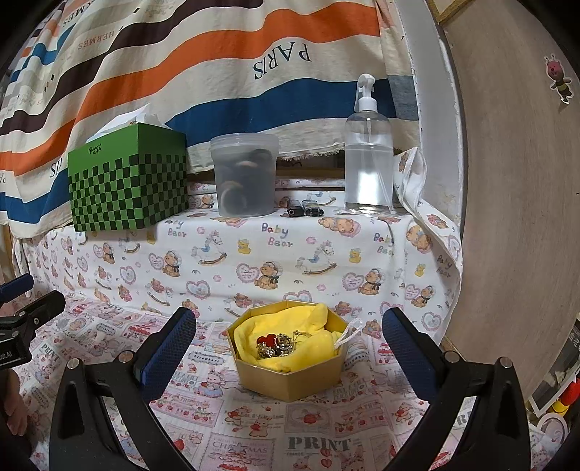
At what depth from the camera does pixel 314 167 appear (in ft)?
1.325

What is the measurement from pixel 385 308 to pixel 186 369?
0.253 m

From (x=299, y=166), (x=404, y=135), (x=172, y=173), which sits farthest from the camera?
(x=299, y=166)

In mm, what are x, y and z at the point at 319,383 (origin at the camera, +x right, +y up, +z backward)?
(27, -126, -172)

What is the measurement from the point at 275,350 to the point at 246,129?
1.059ft

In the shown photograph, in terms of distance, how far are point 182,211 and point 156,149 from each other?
4.63 inches

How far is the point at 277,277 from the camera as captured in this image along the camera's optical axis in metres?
0.274

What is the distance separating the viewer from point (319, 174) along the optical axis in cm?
38.8

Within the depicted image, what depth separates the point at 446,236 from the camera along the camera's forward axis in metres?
0.229

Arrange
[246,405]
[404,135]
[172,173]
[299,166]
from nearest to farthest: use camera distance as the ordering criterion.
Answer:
1. [246,405]
2. [404,135]
3. [172,173]
4. [299,166]

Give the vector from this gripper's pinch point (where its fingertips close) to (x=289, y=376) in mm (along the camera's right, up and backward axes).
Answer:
(-2, -69, -26)

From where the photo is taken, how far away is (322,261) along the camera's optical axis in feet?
0.861

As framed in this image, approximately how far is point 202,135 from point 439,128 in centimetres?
38.1

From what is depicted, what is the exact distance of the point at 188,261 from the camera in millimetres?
267

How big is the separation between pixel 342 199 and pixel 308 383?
0.277 metres

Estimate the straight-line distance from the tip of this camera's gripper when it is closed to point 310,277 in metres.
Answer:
0.145

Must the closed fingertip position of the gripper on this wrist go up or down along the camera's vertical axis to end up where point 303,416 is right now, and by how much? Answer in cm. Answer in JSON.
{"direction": "down", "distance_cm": 11.0}

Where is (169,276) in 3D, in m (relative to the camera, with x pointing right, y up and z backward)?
(-0.169, -0.045, -0.276)

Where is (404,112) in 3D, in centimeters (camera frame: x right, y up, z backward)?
(15.5, 17.9, -23.5)

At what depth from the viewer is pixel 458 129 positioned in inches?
8.55

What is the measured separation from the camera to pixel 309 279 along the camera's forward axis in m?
0.273

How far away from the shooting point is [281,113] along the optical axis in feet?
0.950

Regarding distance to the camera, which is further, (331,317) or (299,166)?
(299,166)

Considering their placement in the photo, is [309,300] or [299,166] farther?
[299,166]

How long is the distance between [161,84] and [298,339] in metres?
0.491

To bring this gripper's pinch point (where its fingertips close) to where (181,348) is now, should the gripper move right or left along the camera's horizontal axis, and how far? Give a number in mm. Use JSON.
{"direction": "left", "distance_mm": 47}

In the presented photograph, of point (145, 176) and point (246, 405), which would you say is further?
point (145, 176)
